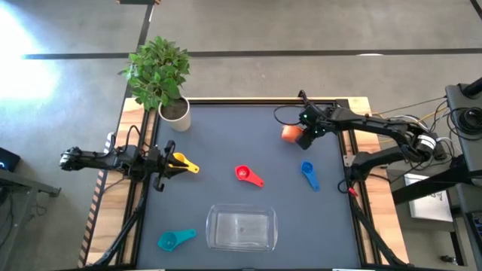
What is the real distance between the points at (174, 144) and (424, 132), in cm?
80.9
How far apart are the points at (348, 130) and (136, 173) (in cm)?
77.7
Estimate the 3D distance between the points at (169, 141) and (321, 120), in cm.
54.5
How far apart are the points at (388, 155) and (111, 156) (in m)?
0.960
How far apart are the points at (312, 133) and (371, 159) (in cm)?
22.6
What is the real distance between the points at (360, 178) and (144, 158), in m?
0.825
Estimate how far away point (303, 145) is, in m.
0.941
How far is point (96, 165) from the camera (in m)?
0.922
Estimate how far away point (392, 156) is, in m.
0.771
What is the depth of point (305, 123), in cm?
92.9
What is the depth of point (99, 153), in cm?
87.7
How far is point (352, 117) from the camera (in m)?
0.767
